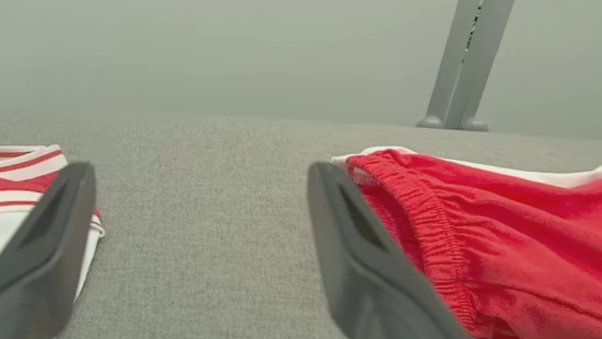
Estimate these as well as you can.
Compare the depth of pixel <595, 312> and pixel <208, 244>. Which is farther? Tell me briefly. Farther: pixel <208, 244>
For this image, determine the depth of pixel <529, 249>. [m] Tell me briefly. 0.275 metres from the camera.
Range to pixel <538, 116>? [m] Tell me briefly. Somewhere near 0.888 metres.
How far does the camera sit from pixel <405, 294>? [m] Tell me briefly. Around 0.081 metres.
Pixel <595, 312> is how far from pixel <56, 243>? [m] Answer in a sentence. It comes to 0.250 metres.
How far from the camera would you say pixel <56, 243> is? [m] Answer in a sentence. I'd say 0.077 metres.
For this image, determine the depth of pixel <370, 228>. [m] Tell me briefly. Roughly 0.094 metres.
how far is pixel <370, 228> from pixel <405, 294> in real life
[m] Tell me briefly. roughly 0.016 metres
